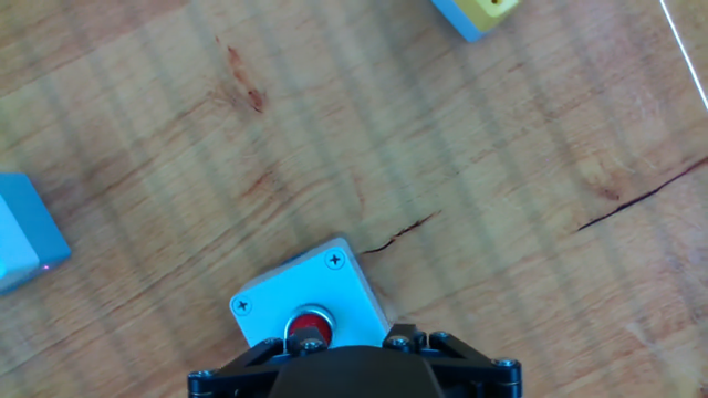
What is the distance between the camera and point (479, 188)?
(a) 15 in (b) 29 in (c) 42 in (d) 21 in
a
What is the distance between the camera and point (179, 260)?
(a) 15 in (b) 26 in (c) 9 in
a
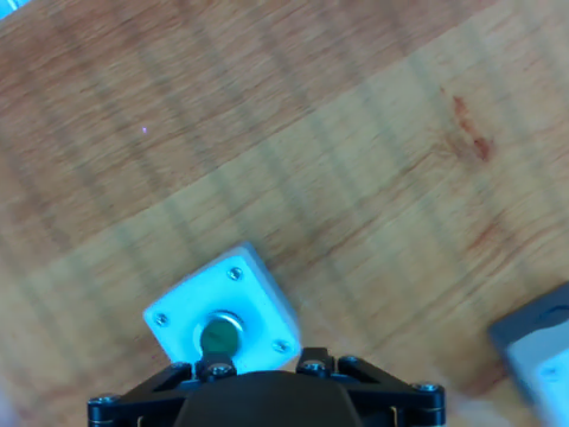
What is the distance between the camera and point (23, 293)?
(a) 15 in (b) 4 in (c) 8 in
a
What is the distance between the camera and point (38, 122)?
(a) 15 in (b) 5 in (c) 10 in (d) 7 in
a
